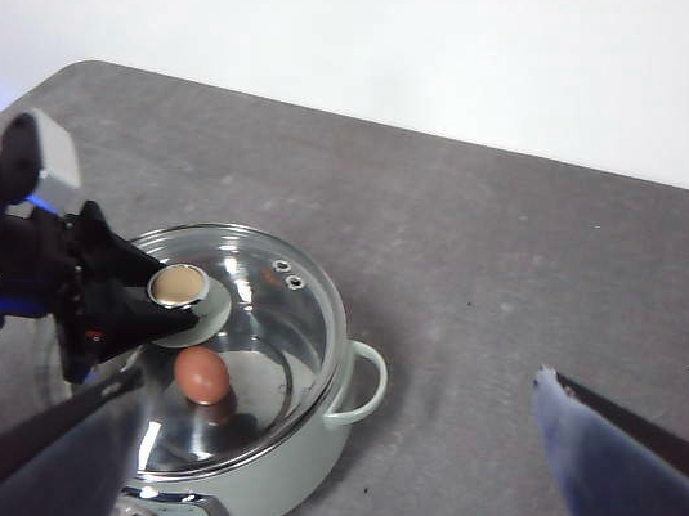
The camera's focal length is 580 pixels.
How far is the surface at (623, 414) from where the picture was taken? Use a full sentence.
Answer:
In camera coordinates, the surface at (623, 414) has a depth of 4.1 inches.
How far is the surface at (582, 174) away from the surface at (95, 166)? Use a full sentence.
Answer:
The surface at (582, 174) and the surface at (95, 166) are 26.6 inches apart.
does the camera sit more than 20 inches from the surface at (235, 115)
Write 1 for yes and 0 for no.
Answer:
1
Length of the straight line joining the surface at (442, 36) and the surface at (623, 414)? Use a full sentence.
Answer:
The straight-line distance between the surface at (442, 36) and the surface at (623, 414) is 28.9 inches.
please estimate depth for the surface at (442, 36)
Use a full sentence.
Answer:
In camera coordinates, the surface at (442, 36) has a depth of 30.1 inches.
